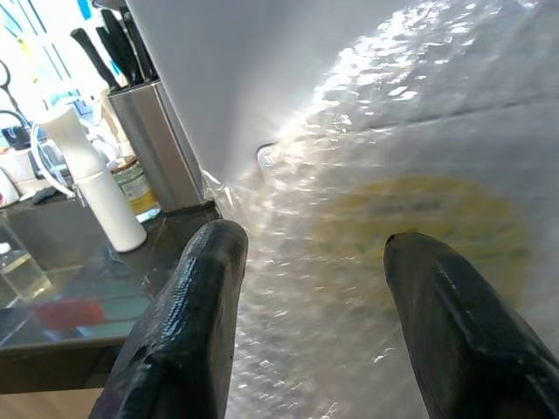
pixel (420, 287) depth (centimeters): 7.5
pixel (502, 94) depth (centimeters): 9.2
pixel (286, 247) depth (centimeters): 12.4
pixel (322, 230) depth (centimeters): 11.8
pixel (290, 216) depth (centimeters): 11.9
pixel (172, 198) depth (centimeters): 68.4
